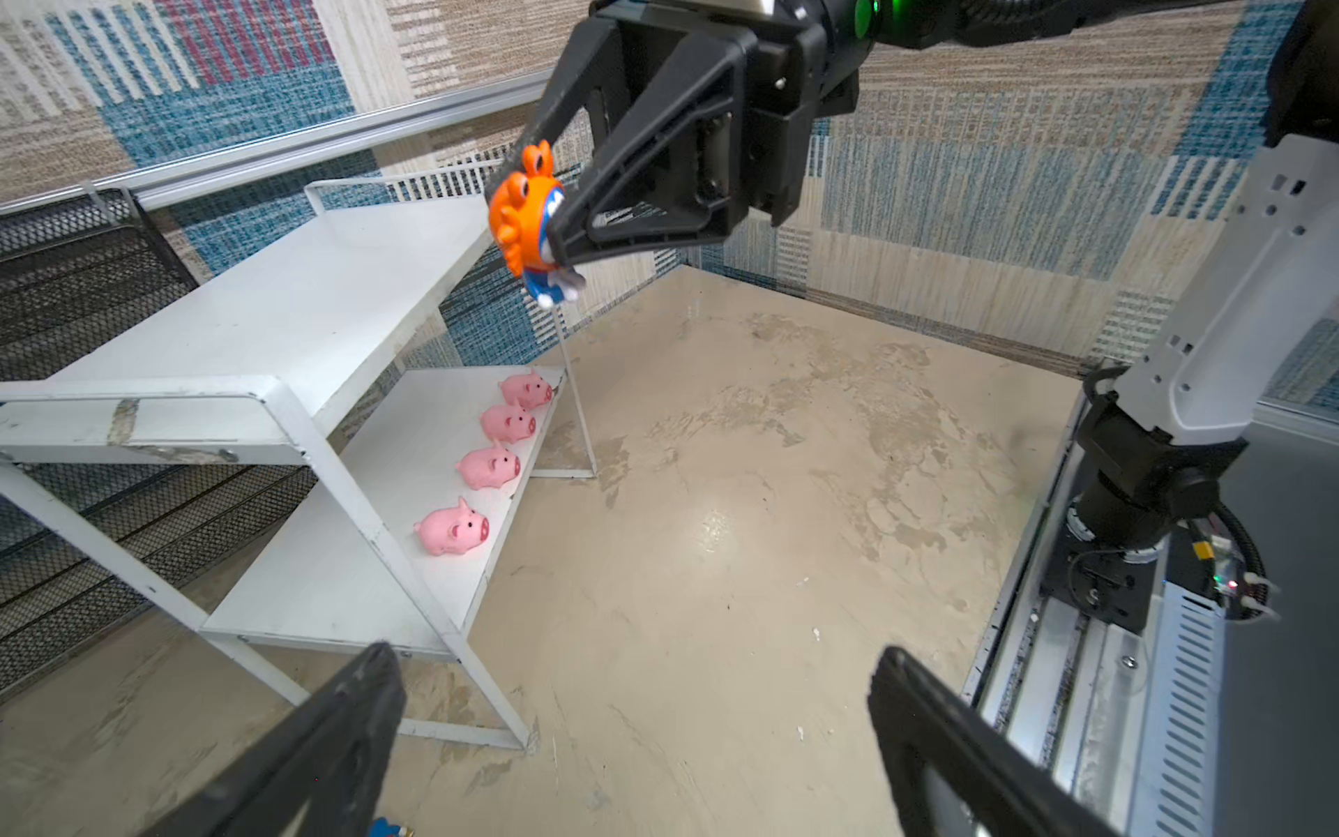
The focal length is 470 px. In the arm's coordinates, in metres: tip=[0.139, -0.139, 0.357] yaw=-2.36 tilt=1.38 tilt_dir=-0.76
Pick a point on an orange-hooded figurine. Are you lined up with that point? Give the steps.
Orange-hooded figurine: pixel (525, 217)
Going straight down, the gripper lands: below the image
Gap right in the image ≈ -0.027 m
Gap up in the image ≈ 0.107 m
Image right, in the arm's axes = (cos(yaw), sin(yaw)) = (cos(-2.36), sin(-2.36)) = (-0.710, -0.704)
Image up, in the arm's axes = (-sin(yaw), cos(yaw)) = (0.704, -0.710)
Move = gap right * image right + gap up * image up = -0.027 * (-0.710, -0.704) + 0.107 * (0.704, -0.710) = (0.094, -0.057) m
New position = tip + move = (0.139, -0.139) + (0.094, -0.057) = (0.233, -0.196) m
Distance to move = sqrt(0.094^2 + (-0.057)^2) = 0.110 m
Lined up (within 0.02 m)? 0.110 >= 0.02, so no
